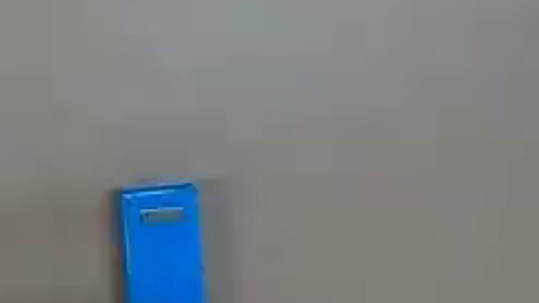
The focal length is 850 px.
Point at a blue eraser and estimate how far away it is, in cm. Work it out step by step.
Pixel: (160, 214)
Edge pixels: (126, 268), (202, 263)
Apparent size = sqrt((202 - 126)**2 + (268 - 263)**2) = 76 px
True size ~ 5.1 cm
Distance from the camera = focal length * true size / apparent size = 850 * 5.1 / 76 = 57.0 cm
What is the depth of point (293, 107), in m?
0.60
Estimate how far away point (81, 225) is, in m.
0.60
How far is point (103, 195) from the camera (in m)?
0.60
